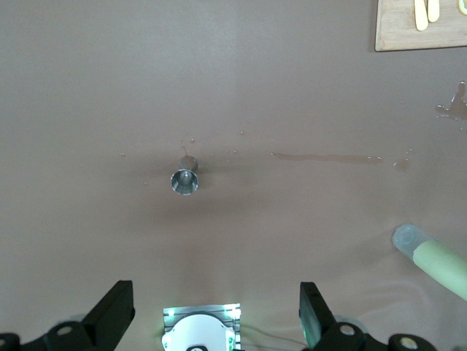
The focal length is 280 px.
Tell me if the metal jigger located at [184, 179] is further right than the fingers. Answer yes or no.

No

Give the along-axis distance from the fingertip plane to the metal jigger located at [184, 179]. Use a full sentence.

Ignoring sideways offset, the metal jigger located at [184, 179] is ahead of the fingertips along the tool axis by 35.5 cm.

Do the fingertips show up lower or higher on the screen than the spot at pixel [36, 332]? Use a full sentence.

The fingertips are higher in the photo.

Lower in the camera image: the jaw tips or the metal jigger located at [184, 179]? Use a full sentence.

In the camera image, the jaw tips appear lower than the metal jigger located at [184, 179].

